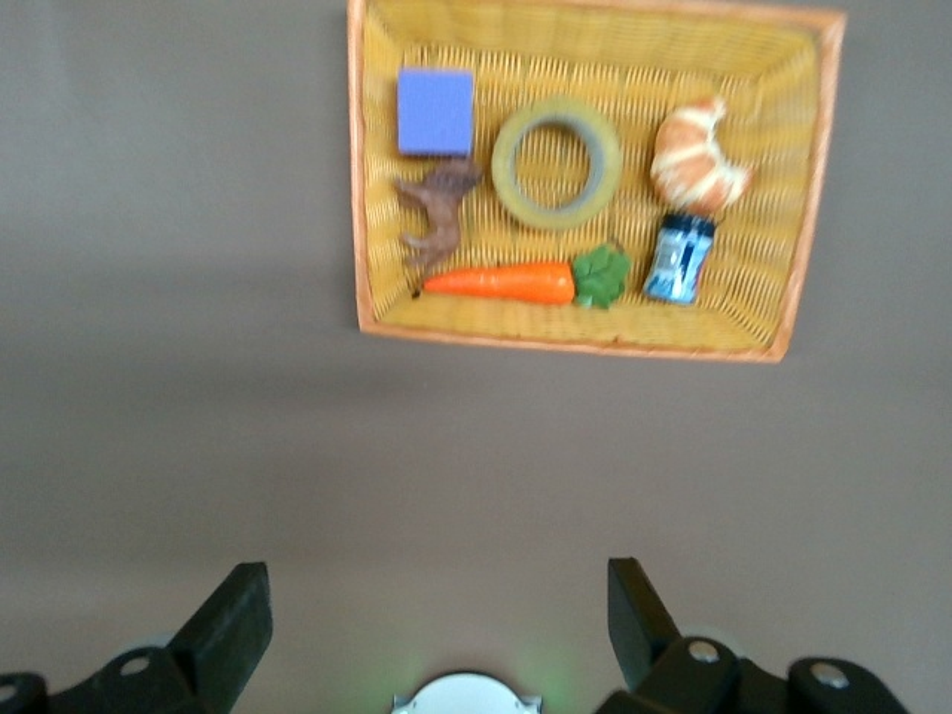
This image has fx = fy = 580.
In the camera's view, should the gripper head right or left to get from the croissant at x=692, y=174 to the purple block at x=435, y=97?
left
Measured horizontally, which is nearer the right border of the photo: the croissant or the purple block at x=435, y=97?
the croissant
